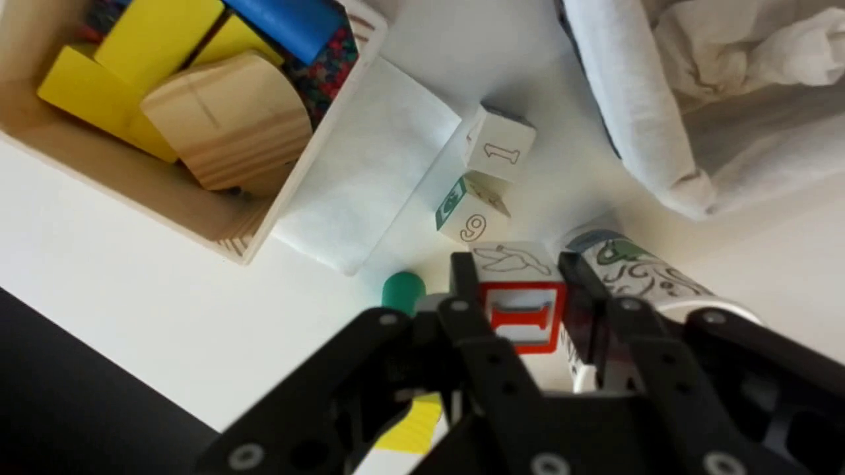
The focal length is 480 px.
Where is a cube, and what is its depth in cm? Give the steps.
Pixel: (521, 313)
Opposite edges: (512, 242), (535, 354)
Span in the image = √((535 − 512)² + (354 − 242)²) = 114 px
True span ≈ 3.9 cm
Distance = focal length × true span / span in the image = 480 × 3.9 / 114 = 16.4 cm
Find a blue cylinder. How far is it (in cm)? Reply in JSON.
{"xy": [290, 27], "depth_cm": 22.1}
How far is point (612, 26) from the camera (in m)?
0.181
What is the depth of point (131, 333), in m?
0.325
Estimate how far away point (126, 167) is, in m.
0.239
